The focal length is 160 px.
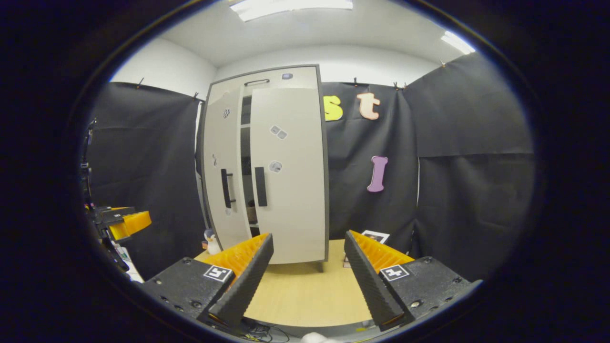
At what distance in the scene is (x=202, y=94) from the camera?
47.96 inches

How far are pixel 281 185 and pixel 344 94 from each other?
1064 millimetres

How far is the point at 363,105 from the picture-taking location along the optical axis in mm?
1043

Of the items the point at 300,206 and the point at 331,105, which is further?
the point at 331,105

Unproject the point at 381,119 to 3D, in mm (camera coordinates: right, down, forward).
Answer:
(602, -499, 1031)

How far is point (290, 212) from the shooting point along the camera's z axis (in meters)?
0.51

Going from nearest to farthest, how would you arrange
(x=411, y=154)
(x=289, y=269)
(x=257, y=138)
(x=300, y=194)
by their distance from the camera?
(x=257, y=138) < (x=300, y=194) < (x=289, y=269) < (x=411, y=154)

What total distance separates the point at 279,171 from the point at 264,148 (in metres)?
0.10

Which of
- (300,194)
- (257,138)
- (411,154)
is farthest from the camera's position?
(411,154)

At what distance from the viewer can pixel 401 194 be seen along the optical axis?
1.01m

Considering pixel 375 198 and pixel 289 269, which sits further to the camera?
pixel 375 198

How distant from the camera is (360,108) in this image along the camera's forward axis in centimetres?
104.9

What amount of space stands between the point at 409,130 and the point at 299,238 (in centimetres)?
116.1

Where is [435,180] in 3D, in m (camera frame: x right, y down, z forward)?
(0.894, 0.040, 0.770)

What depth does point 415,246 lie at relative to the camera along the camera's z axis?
921mm

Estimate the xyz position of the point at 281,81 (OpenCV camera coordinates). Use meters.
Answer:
(-0.104, -0.451, 0.527)

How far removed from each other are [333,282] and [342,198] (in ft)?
2.22

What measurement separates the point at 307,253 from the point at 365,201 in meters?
0.69

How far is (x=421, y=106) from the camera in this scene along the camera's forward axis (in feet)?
2.60

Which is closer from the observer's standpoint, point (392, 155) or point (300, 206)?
point (300, 206)

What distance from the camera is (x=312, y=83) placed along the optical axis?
51.4 centimetres

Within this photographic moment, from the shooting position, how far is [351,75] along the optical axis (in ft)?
3.46

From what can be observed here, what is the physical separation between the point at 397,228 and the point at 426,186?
46.0 centimetres
